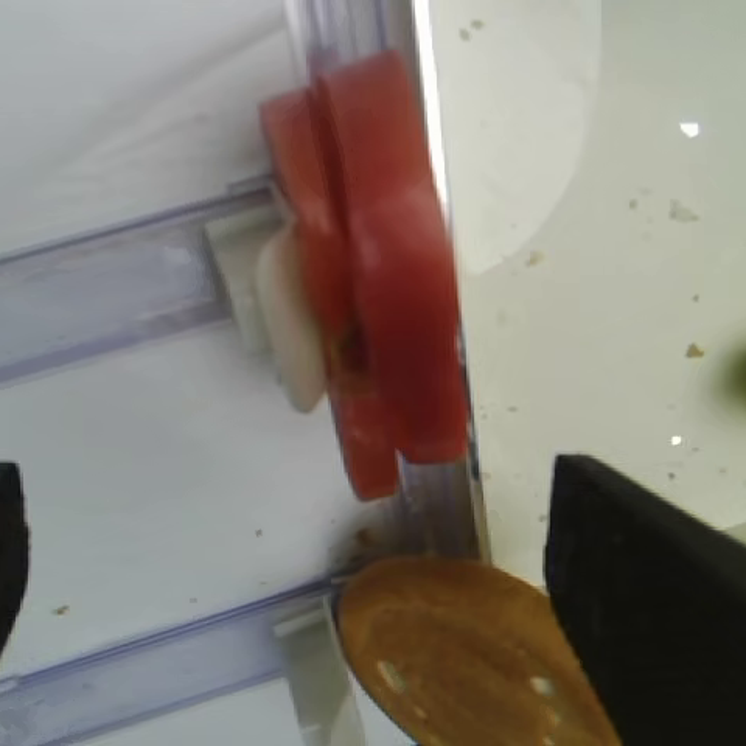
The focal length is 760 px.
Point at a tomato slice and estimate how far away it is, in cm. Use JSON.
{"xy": [403, 280], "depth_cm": 13.1}
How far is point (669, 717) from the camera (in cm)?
7.6
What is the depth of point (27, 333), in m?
0.20
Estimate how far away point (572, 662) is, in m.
0.10
